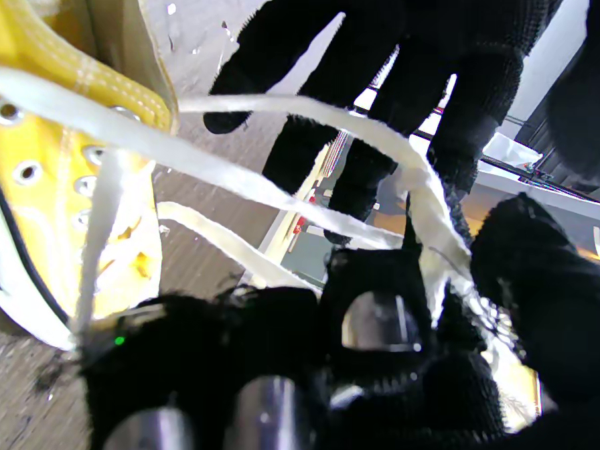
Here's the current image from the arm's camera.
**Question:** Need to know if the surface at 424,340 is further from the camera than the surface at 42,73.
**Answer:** Nope

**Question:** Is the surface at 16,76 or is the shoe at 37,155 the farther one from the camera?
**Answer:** The shoe at 37,155

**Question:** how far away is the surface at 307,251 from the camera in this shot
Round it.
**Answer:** 65 centimetres

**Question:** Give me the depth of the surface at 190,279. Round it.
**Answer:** 43 centimetres

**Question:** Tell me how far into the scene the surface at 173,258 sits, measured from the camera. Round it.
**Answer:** 37 centimetres

